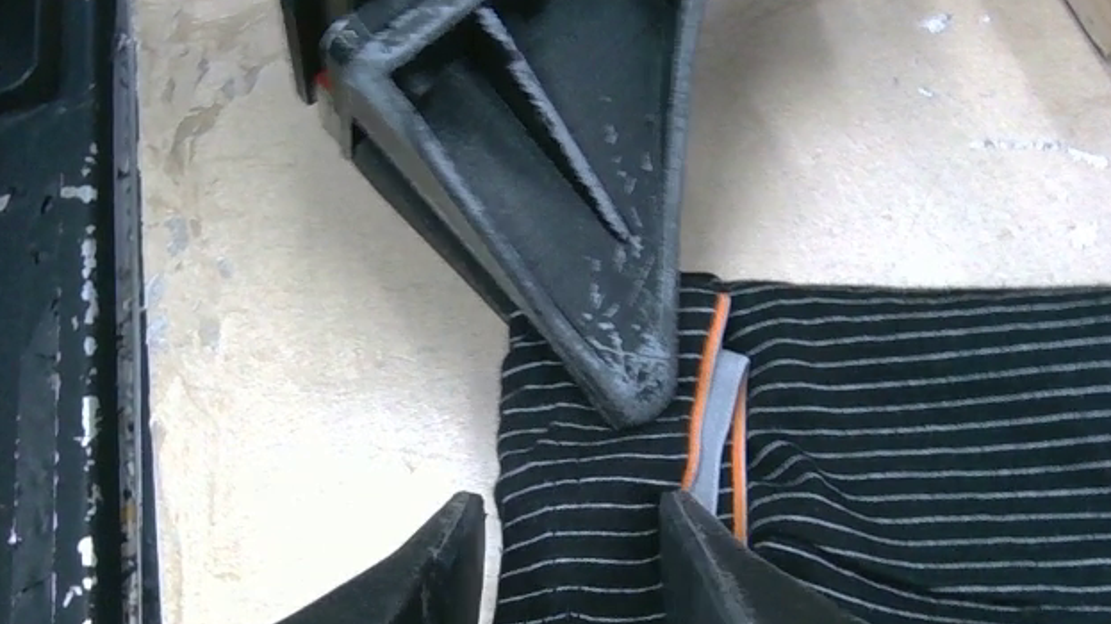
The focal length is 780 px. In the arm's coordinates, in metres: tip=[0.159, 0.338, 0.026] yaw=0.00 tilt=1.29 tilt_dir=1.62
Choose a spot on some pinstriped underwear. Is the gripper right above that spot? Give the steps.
Pinstriped underwear: pixel (1020, 464)
Going straight down, the gripper lands at: (580, 517)
Error right in the picture ≈ 0.090 m
Error up in the picture ≈ 0.010 m
Picture right, in the arm's axes = (cos(yaw), sin(yaw)) = (cos(0.00), sin(0.00)) = (1.000, 0.000)
Picture up, in the arm's axes = (-sin(yaw), cos(yaw)) = (0.000, 1.000)
Move = error right * picture right + error up * picture up = 0.090 * (1.000, 0.000) + 0.010 * (0.000, 1.000) = (0.090, 0.010) m
Goal = tip + move = (0.159, 0.338) + (0.090, 0.010) = (0.249, 0.348) m
Distance to move = sqrt(0.090^2 + 0.010^2) = 0.091 m
Lined up (within 0.02 m)? 0.091 >= 0.02, so no
